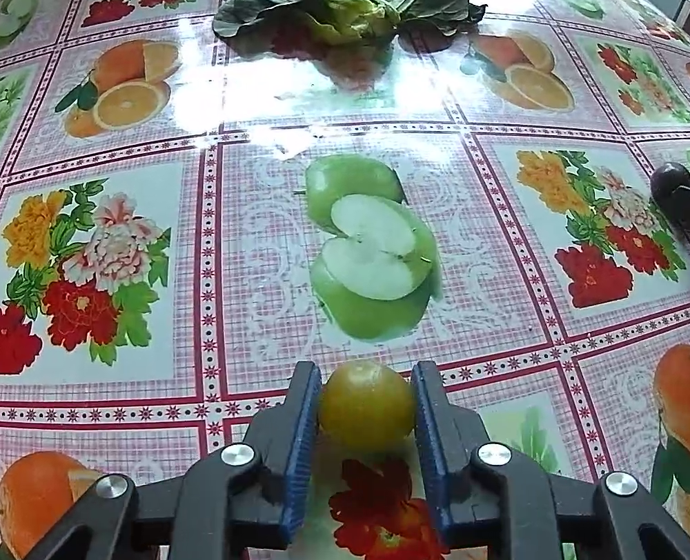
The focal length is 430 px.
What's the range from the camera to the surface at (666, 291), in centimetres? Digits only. 16.1
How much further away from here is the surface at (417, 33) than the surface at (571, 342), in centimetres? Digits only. 9.9
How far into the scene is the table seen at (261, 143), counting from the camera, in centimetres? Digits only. 18.6
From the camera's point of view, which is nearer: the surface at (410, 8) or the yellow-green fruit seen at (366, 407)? yellow-green fruit seen at (366, 407)
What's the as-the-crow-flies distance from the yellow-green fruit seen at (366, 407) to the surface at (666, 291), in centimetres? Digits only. 15.8
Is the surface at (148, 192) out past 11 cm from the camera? yes
